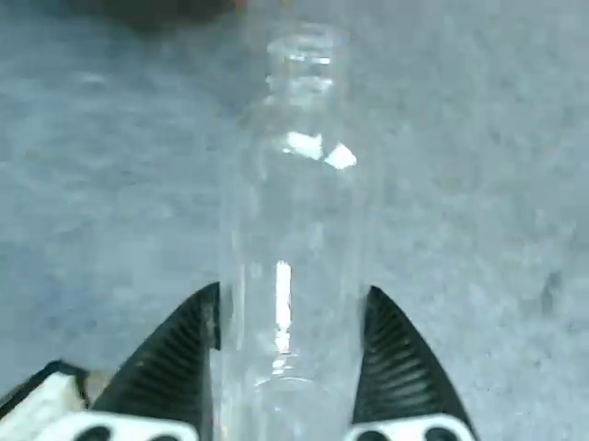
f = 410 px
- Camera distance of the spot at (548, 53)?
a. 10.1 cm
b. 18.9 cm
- b. 18.9 cm
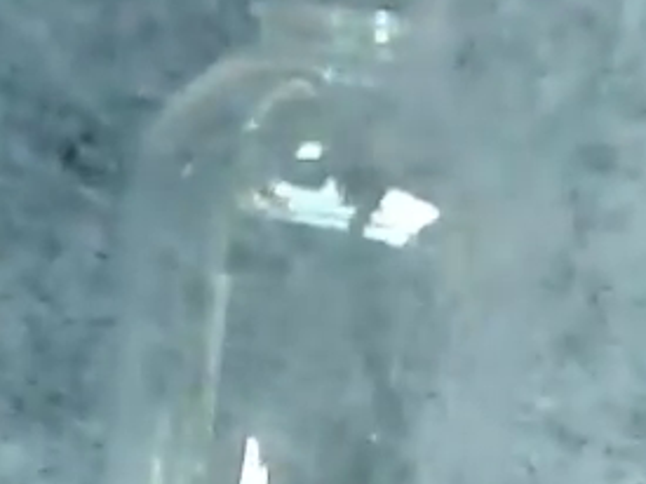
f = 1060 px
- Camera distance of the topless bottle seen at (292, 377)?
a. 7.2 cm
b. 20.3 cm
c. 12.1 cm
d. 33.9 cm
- c. 12.1 cm
